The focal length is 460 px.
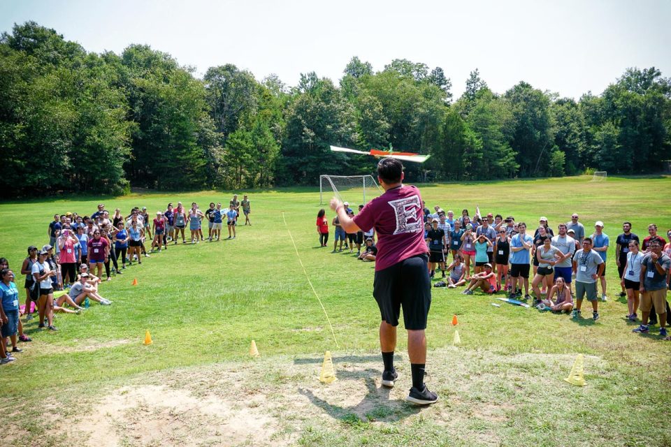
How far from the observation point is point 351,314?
1145 cm

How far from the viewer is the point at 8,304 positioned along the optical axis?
9766 millimetres

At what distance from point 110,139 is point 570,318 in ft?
198

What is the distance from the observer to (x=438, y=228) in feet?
53.6

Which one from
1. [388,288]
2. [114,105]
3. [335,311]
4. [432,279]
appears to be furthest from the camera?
[114,105]

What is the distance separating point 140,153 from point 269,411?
7179 cm

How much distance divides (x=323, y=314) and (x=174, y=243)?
16.6 metres

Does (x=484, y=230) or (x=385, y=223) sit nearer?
(x=385, y=223)

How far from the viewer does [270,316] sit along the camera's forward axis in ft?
38.6

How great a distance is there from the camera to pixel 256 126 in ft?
245

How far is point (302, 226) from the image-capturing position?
31.0 metres

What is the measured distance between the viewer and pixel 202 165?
2707 inches

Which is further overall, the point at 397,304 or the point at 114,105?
the point at 114,105

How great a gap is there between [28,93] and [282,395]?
62.0 m

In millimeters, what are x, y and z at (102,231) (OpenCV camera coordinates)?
(-9000, 310, 17719)

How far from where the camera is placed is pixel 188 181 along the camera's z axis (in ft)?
222

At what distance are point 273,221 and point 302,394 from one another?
95.2 feet

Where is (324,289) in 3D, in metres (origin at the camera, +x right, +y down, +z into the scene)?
(-0.34, 2.10, 14.59)

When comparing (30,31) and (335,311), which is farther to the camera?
(30,31)

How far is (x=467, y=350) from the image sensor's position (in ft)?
22.4

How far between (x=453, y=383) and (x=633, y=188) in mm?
61029

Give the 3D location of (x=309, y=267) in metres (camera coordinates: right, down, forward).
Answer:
(-1.05, 1.78, 18.44)

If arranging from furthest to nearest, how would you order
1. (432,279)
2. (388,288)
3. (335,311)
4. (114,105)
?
1. (114,105)
2. (432,279)
3. (335,311)
4. (388,288)
